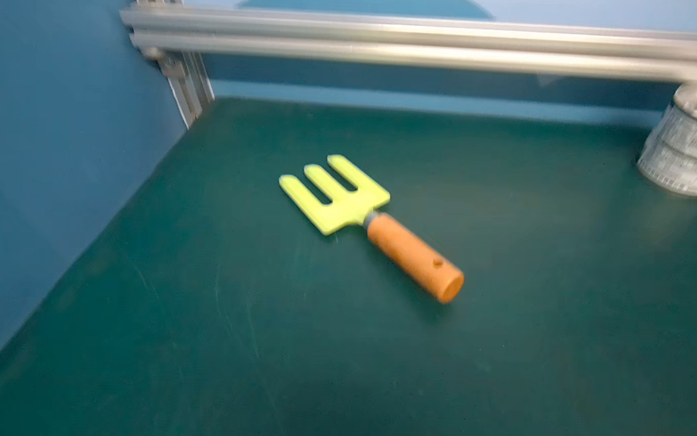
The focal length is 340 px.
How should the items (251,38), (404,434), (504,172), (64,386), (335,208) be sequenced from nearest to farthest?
(404,434) → (64,386) → (335,208) → (504,172) → (251,38)

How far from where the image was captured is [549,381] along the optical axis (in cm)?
18.5

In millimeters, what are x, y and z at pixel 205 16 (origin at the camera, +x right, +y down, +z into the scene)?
(-133, -176, 350)

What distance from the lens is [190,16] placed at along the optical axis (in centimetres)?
35.1

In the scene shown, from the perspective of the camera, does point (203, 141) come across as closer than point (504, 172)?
No

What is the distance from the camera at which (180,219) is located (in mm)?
299

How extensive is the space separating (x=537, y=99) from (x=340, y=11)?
0.232 m

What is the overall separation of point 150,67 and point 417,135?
0.950 ft

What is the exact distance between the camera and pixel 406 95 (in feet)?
1.335

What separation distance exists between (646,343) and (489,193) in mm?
150

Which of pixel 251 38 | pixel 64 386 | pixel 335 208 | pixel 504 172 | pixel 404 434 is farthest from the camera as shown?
pixel 251 38

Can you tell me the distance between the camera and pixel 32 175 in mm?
272

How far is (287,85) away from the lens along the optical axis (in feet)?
1.406

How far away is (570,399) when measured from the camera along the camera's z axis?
0.584 ft

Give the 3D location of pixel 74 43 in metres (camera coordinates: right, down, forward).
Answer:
(-0.225, -0.134, 0.313)

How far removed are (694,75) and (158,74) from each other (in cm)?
52.5

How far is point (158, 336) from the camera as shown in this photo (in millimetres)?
224

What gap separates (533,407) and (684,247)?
18.8 cm

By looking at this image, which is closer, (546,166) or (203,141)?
(546,166)

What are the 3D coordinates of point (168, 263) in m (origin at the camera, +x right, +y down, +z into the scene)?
(-0.134, 0.033, 0.266)

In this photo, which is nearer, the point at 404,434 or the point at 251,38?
the point at 404,434

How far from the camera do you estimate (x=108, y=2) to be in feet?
1.138

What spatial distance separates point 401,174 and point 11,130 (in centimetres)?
29.0
